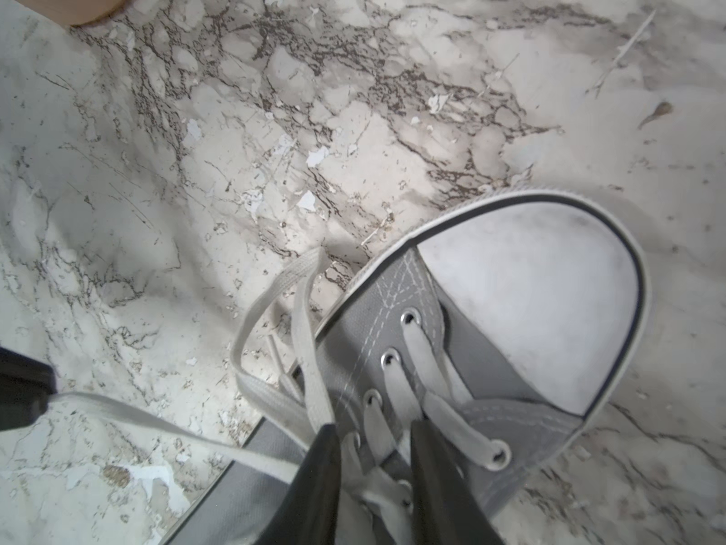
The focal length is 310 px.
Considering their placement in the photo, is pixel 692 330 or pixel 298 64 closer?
pixel 692 330

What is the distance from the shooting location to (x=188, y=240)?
0.175 metres

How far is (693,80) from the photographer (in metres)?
0.128

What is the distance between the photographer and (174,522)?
6.11 inches

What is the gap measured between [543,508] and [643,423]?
50mm

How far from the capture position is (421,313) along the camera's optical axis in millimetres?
101

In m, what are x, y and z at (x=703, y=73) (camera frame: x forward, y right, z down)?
(0.127, 0.147, -0.080)

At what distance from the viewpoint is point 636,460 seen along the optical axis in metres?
0.115

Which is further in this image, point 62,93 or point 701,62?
point 62,93

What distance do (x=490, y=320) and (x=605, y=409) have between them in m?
0.074

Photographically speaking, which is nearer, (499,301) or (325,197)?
(499,301)

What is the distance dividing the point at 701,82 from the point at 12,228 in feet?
1.286

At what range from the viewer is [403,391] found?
0.318 feet

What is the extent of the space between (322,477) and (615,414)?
0.390 feet

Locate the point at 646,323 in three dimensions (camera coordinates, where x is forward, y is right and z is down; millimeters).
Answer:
(120, 114, 19)

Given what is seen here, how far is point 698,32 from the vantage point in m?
0.130

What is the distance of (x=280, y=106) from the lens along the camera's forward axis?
0.173 metres
